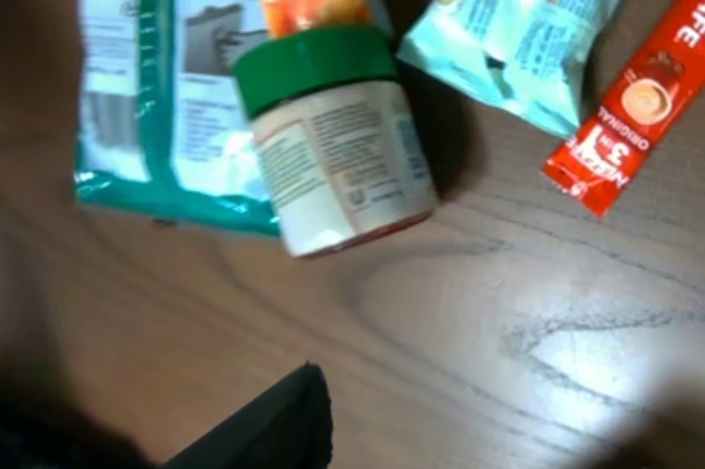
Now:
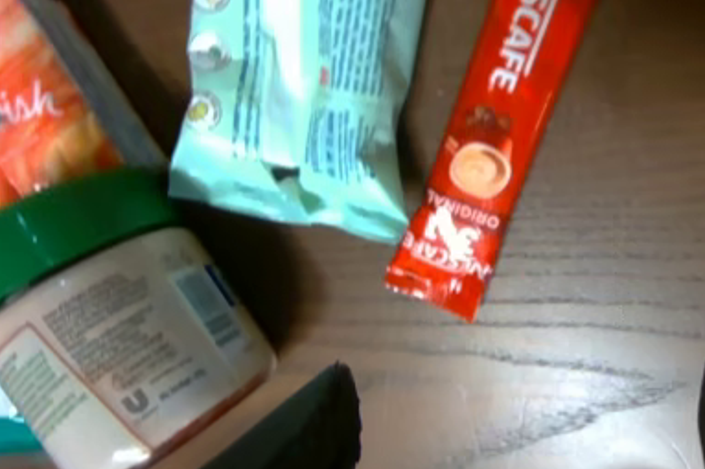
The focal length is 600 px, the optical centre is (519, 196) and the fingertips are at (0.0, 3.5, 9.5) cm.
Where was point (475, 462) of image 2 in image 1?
[562, 331]
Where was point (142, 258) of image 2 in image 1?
[379, 97]
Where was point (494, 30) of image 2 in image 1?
out of view
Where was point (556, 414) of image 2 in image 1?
[641, 311]
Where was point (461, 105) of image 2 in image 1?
[647, 47]
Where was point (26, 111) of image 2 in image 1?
out of view
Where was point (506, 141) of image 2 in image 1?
[675, 84]
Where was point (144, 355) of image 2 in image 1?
[368, 167]
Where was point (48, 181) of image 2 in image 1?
[318, 22]
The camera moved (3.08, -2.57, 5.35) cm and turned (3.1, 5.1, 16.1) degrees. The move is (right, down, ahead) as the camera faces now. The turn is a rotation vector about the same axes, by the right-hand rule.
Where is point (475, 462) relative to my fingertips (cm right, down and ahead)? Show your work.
Same point in image 1: (562, 331)
Lens distortion: small
Corrected for the turn = (562, 331) rotated by (-3.1, -5.1, -16.1) degrees = (550, 354)
Shift in y = 354 − 462 = -108 px
Pixels from centre = 354 − 196 = 158 px
Depth = (focal length × move down − pixels from centre × move ahead) / shift = (600 × (-2.57) − 158 × 5.35) / (-108) = (-1542 − 845.3) / (-108) = -2387.3 / (-108) = 22.1 cm
Right of the camera = (x − centre x) × depth / focal length = (475 − 519) × 22.1 / 600 = -1.6 cm
Down from the camera = (y − centre y) × depth / focal length = (462 − 196) × 22.1 / 600 = 9.8 cm
Offset = (right, down, depth) − fingertips = (-1.6, 9.8, 22.1) − (0.0, 3.5, 9.5) = (-1.6, 6.3, 12.6) cm
If I closed now, would that point be between the fingertips? no
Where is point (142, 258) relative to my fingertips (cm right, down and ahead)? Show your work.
Same point in image 1: (379, 97)
Lens distortion: small
Corrected for the turn = (379, 97) rotated by (-3.1, -5.1, -16.1) degrees = (305, 179)
Shift in x = 305 − 142 = 163 px
Pixels from centre = 305 − 519 = -214 px
Depth = (focal length × move right − pixels from centre × move ahead) / shift = (600 × 3.08 − (-214) × 5.35) / 163 = (1848 − (-1144.9)) / 163 = 2992.9 / 163 = 18.4 cm
Right of the camera = (x − centre x) × depth / focal length = (142 − 519) × 18.4 / 600 = -11.6 cm
Down from the camera = (y − centre y) × depth / focal length = (258 − 196) × 18.4 / 600 = 1.9 cm
Offset = (right, down, depth) − fingertips = (-11.6, 1.9, 18.4) − (0.0, 3.5, 9.5) = (-11.6, -1.6, 8.9) cm
If I closed now, would that point be between the fingertips? no
